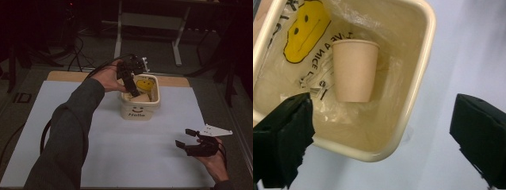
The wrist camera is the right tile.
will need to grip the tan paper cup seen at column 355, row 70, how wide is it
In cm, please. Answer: Something like 5.8 centimetres.
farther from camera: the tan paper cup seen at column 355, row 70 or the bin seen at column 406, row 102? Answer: The tan paper cup is further away.
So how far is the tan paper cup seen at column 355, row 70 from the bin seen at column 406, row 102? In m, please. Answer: ~0.110 metres
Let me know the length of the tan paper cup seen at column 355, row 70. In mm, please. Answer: It comes to about 83 millimetres.
